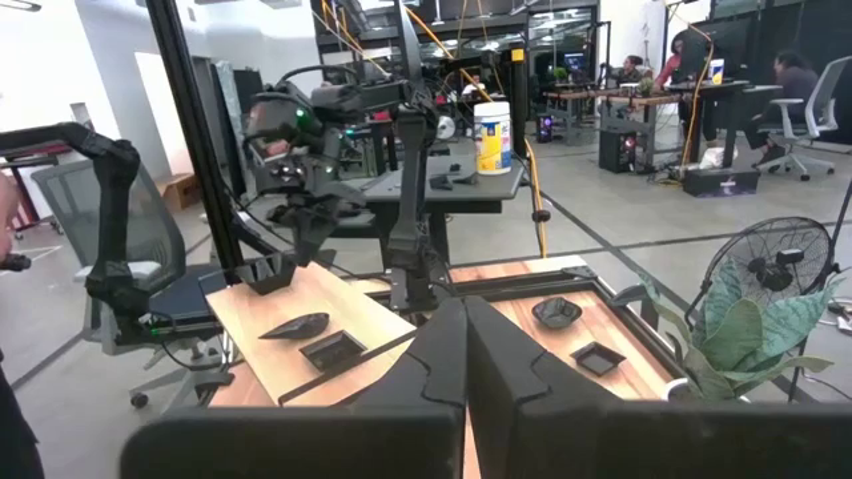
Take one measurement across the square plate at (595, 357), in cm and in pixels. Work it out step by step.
Real size: about 5.7 cm
Edges: (581, 349), (614, 368)
Size in the image = sqrt((614 - 581)^2 + (368 - 349)^2) = 38 px
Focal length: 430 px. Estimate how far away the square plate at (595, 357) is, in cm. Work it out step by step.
Depth = focal length * real size / size in the image = 430 * 5.7 / 38 = 64.5 cm
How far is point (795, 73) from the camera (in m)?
3.86
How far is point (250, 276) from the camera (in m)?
0.72
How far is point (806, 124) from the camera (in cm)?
389.6
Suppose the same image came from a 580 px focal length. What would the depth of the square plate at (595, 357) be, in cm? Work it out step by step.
Depth = focal length * real size / size in the image = 580 * 5.7 / 38 = 87.0 cm
